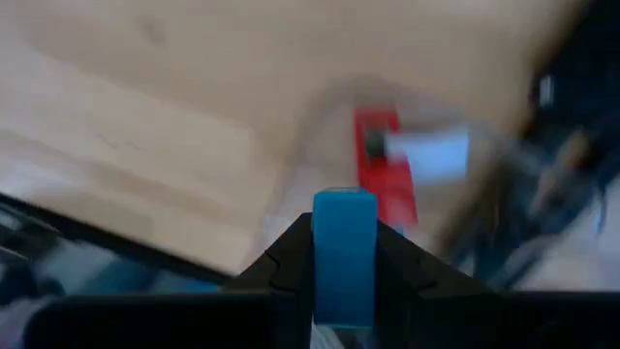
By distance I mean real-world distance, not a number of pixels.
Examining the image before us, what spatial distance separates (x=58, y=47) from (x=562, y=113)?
42.4 centimetres

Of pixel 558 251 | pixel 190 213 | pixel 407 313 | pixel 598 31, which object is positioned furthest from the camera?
pixel 190 213

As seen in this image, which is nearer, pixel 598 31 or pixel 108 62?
pixel 598 31

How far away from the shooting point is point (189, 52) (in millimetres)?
267

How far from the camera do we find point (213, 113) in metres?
0.289

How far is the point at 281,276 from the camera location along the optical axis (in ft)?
0.207

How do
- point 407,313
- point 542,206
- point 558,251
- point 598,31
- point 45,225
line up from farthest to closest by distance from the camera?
point 45,225, point 558,251, point 542,206, point 598,31, point 407,313

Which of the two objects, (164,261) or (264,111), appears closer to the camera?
(264,111)

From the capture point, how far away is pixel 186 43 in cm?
26.3

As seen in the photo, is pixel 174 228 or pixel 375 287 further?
pixel 174 228

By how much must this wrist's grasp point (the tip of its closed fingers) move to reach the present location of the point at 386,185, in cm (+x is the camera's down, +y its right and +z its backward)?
(-0.8, 5.1, -13.9)

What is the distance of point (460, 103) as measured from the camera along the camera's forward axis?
0.250 metres

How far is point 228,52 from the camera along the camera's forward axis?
262 mm

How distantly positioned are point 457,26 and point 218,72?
19.2 centimetres

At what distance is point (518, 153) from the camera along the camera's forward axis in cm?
25.6

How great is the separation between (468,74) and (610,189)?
14.5 cm

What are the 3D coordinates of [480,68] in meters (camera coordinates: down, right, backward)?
(-0.079, 0.130, -0.237)

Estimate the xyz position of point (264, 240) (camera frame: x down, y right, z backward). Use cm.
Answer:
(7.5, -4.8, -34.7)

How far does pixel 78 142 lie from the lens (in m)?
0.328

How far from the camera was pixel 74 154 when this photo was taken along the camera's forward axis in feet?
1.100

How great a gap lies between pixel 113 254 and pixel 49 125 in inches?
6.52

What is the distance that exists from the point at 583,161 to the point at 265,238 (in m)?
0.291

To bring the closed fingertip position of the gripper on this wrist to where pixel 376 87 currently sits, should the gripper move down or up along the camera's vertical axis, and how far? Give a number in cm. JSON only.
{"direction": "up", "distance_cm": 8.7}

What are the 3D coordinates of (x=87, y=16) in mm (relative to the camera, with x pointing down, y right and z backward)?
(-133, -189, -267)

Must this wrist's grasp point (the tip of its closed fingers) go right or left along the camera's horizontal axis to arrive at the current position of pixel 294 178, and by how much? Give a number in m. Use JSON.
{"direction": "left", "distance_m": 0.024}

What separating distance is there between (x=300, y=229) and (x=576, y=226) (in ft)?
0.928

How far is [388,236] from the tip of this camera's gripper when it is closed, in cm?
2.7
